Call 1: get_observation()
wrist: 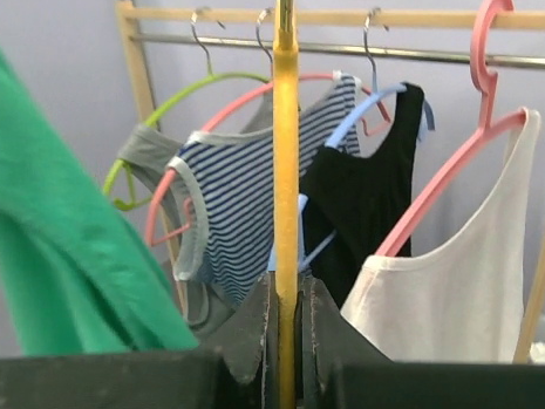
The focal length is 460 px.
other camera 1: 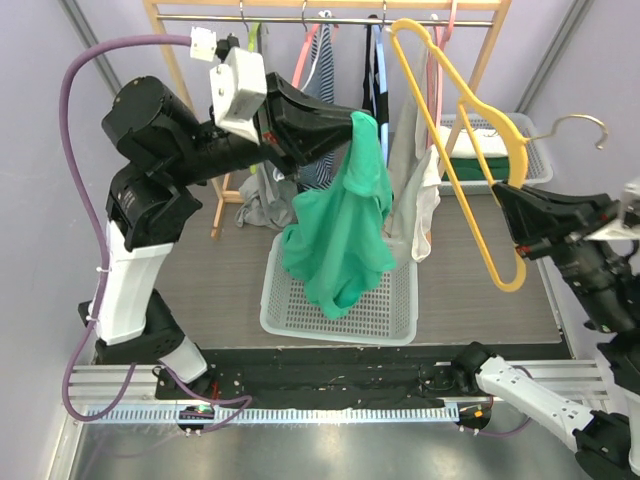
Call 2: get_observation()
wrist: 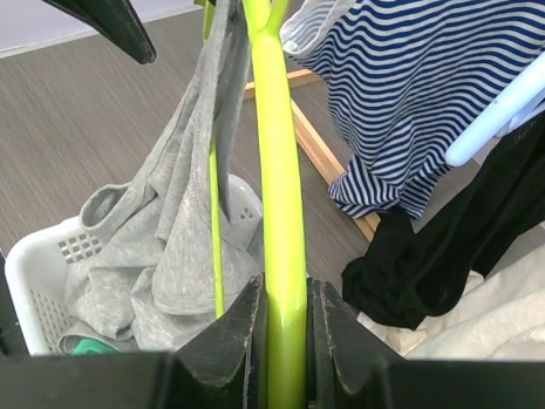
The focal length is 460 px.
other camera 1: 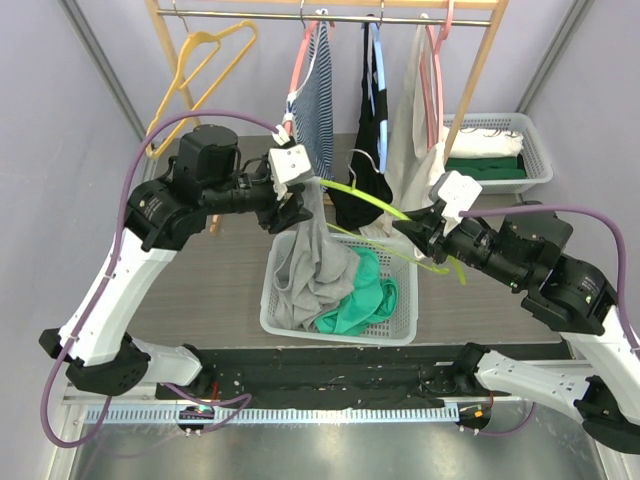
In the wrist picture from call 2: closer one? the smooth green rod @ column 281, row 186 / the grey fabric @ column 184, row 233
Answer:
The smooth green rod, I think.
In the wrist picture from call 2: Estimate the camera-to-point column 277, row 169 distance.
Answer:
Somewhere near 0.133 m.
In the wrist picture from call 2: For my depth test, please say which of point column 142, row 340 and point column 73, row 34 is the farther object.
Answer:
That's point column 73, row 34.
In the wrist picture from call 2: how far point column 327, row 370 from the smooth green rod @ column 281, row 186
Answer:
About 0.066 m apart.
